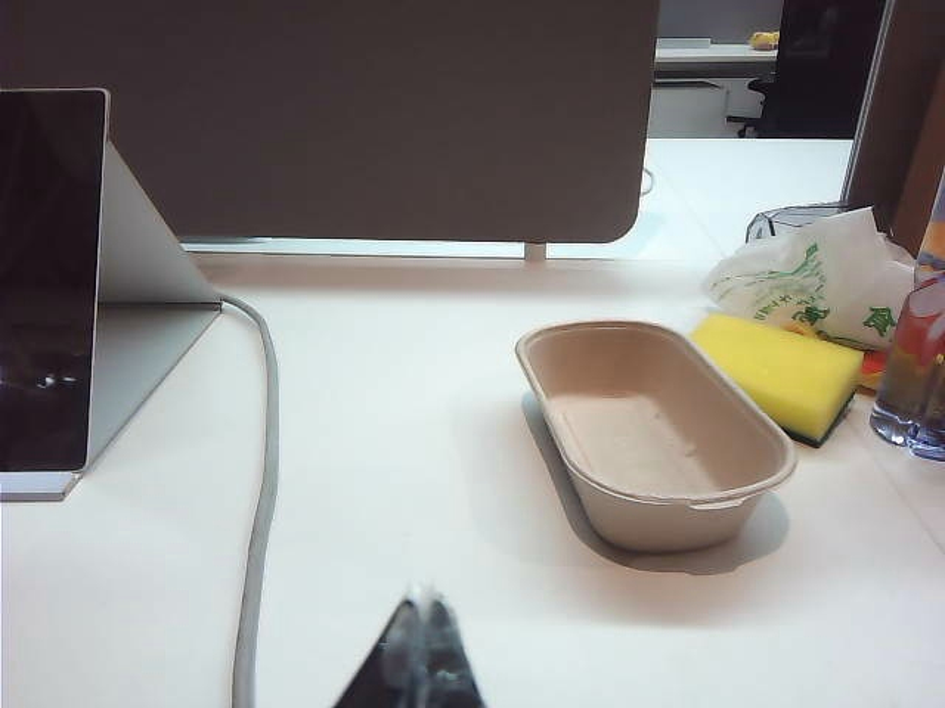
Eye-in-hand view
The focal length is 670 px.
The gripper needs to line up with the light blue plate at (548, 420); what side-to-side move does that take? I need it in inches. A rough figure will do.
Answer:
no light blue plate in view
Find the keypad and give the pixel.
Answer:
not in view
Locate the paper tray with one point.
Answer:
(651, 427)
